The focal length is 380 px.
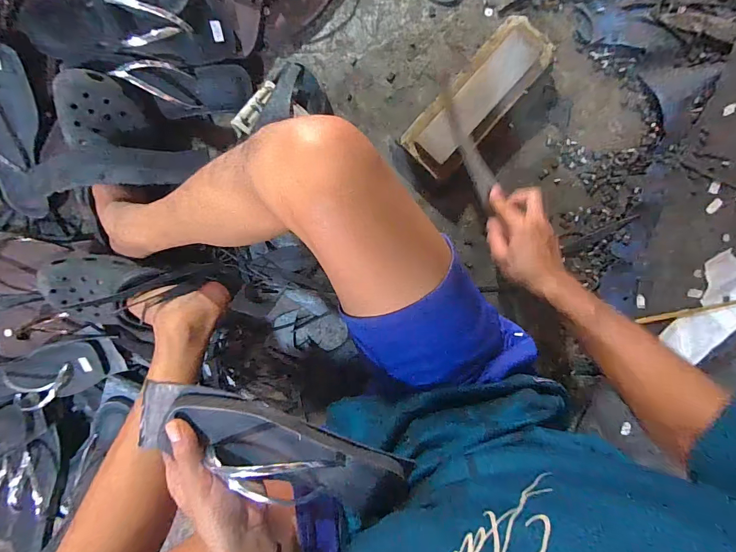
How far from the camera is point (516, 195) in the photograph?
1.679 ft

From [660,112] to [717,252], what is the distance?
0.225 metres

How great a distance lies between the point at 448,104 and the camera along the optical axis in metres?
0.523

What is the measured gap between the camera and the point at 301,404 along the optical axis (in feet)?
2.029

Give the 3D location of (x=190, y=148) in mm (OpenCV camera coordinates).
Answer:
(-267, -192, 565)

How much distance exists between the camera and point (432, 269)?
1.123 feet

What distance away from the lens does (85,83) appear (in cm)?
46.7

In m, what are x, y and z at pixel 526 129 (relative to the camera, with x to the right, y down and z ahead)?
(0.240, -0.222, 0.573)

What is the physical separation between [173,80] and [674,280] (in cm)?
78.7

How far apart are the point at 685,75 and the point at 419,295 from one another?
0.556 meters

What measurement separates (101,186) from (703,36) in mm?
856

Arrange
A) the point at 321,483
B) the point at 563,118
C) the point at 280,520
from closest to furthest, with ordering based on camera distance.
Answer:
1. the point at 321,483
2. the point at 280,520
3. the point at 563,118

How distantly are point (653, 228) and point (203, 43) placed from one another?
27.81 inches

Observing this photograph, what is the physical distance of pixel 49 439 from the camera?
23.50 inches

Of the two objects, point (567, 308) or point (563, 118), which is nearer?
point (567, 308)

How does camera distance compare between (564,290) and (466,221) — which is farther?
(466,221)

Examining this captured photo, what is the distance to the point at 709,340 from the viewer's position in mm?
581

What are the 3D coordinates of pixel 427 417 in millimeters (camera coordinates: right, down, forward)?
(65, 155, 412)

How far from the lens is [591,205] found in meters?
0.584

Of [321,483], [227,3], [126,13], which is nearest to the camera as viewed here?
[321,483]

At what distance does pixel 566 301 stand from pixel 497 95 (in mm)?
292

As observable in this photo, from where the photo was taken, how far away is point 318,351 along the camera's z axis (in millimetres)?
619

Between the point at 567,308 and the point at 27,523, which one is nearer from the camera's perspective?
the point at 567,308
